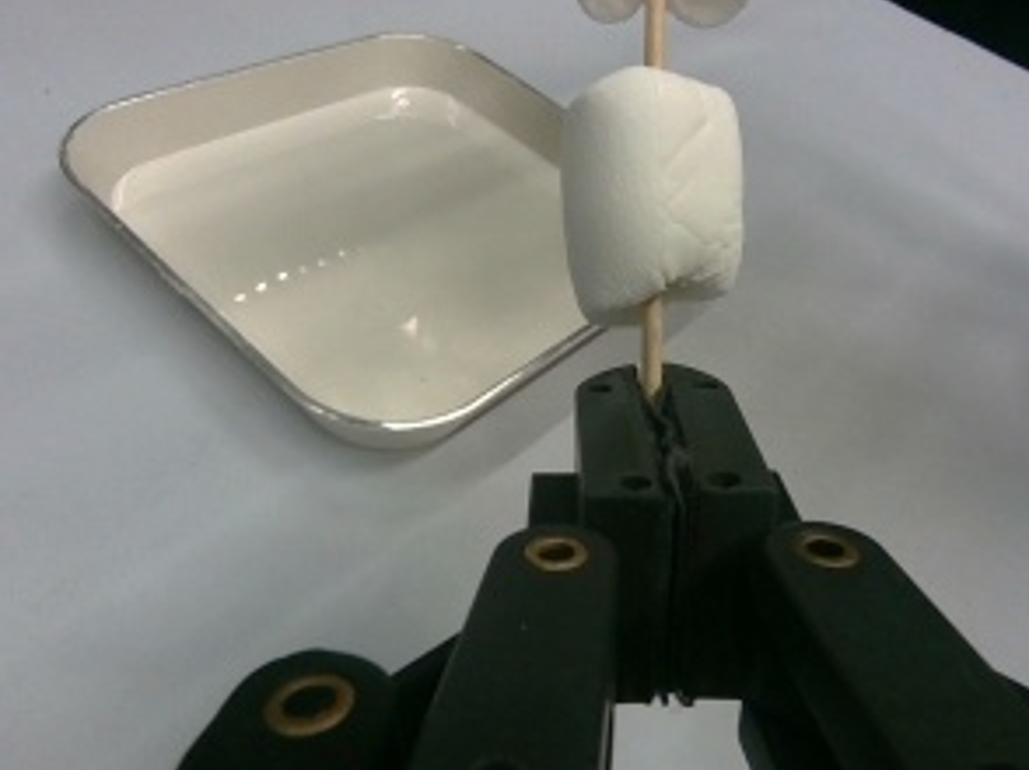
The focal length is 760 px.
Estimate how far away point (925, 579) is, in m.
0.200
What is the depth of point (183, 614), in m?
0.155
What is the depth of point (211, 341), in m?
0.201
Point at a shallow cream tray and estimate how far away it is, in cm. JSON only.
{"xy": [96, 159], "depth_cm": 21.7}
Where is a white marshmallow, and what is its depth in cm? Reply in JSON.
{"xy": [649, 197], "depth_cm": 9.7}
